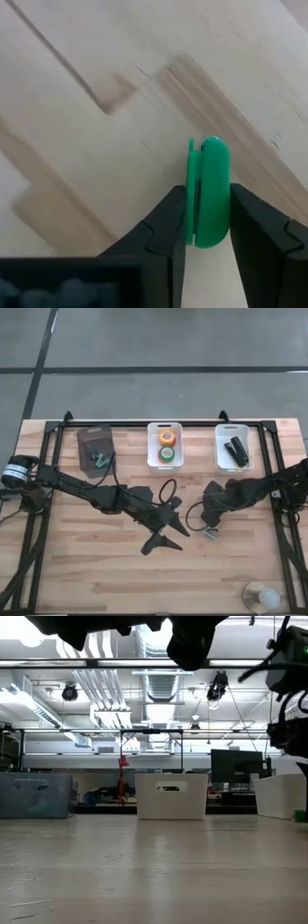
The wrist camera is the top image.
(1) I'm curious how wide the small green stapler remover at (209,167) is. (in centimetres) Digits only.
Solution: 1.6
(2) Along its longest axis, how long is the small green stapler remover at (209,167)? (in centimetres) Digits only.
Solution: 4.0
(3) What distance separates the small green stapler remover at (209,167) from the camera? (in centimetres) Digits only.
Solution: 10.1
